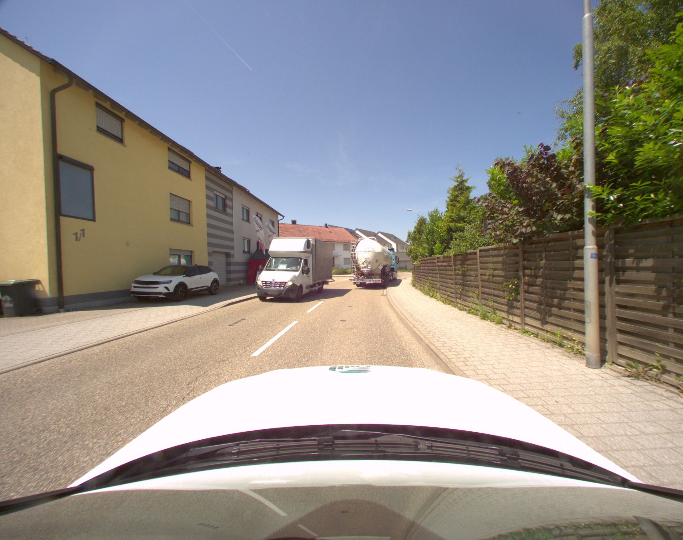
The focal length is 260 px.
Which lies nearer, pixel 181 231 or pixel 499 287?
pixel 499 287

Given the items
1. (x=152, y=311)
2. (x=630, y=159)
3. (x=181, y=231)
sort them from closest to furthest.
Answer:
1. (x=630, y=159)
2. (x=152, y=311)
3. (x=181, y=231)

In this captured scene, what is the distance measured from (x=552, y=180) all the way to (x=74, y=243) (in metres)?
13.5

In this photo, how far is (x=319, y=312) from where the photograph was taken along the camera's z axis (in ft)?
29.8

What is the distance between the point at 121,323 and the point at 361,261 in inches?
552

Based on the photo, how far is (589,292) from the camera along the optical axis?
11.1ft

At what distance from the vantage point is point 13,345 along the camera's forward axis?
15.9 ft

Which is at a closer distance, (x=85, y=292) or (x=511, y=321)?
(x=511, y=321)

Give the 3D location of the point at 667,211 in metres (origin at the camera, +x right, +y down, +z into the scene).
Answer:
(3.37, -0.59, 2.68)

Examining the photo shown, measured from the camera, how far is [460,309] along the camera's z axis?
810cm

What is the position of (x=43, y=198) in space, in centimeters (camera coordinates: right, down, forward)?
(-951, -217, 802)

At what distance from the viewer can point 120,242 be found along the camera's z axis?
10.5m

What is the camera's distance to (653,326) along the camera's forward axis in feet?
9.50

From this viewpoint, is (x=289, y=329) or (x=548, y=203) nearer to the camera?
(x=548, y=203)

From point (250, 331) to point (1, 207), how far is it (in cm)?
929

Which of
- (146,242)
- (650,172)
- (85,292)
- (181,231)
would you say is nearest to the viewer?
(650,172)

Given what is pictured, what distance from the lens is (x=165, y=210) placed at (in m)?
13.0

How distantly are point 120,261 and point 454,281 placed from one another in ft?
42.8

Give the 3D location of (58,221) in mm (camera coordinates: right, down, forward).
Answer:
(-9247, -1489, 8209)

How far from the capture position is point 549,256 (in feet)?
14.5

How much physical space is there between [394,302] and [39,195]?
12584 mm

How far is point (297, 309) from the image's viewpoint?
31.9 ft

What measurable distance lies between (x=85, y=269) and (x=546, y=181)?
13593 mm
